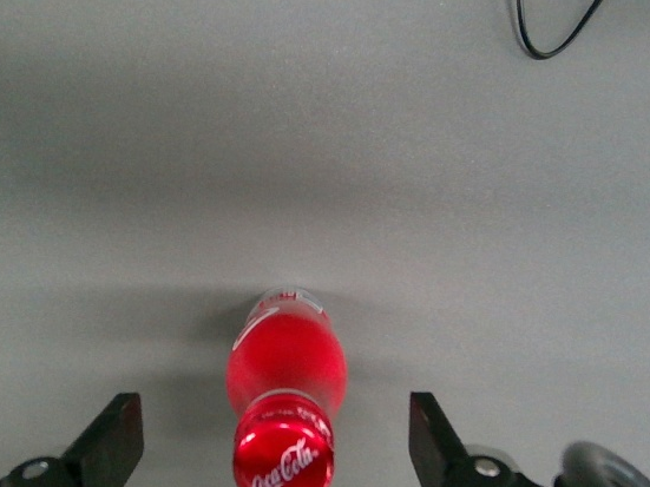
[request] Is the bottle near (282, 415) within a radius of 2 cm around the gripper fingertips? (yes/no)
[reply] No.
